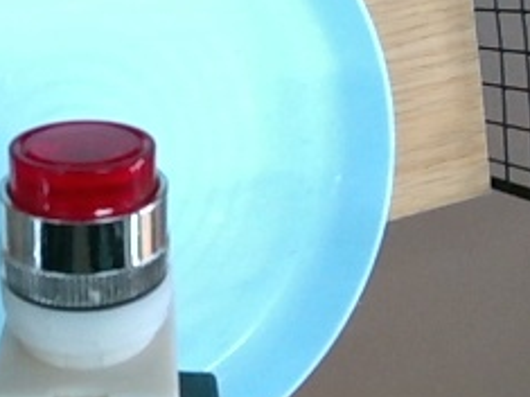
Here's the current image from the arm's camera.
If one arm comes in from the left edge of the photo and another from the right, which arm is farther from the red button seen at (82, 170), right or left?
Right
If this picture were projected onto a translucent screen, which side would the red button seen at (82, 170) be on for someone watching from behind it: right or left?
Right
